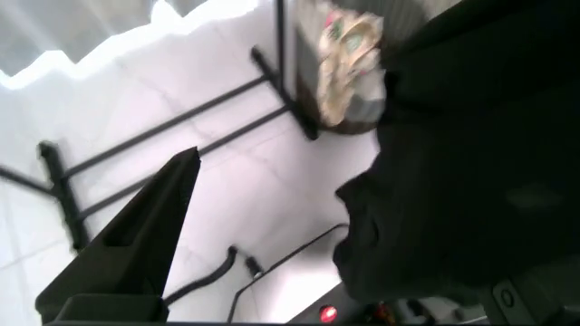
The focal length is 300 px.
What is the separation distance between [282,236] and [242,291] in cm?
30.1

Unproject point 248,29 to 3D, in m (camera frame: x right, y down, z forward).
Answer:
(-0.142, -0.515, 1.113)

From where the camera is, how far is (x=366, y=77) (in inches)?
22.04

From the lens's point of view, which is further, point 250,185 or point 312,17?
point 250,185

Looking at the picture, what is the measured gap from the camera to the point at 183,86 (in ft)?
3.31

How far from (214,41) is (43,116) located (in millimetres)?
608

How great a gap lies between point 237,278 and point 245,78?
661 millimetres

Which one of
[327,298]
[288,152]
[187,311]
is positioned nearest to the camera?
[327,298]

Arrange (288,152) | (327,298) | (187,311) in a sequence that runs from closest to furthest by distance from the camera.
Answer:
(327,298), (187,311), (288,152)

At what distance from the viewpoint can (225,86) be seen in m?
1.02

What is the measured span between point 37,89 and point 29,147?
0.21m

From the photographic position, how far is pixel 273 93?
1023 millimetres

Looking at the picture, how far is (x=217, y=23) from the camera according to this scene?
1110 mm

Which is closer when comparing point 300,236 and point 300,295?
point 300,295

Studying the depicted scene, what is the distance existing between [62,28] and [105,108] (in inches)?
9.79

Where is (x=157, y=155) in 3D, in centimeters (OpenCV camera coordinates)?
(-40.2, -3.0, 91.7)

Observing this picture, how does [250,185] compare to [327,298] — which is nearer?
[327,298]

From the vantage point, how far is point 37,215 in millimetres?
823

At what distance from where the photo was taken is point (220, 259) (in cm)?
80.5

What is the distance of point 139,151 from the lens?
91.5 centimetres

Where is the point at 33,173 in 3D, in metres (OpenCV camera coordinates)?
(-0.745, 0.025, 0.864)

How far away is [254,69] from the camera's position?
105.7 centimetres

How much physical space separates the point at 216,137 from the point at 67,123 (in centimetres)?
46.9
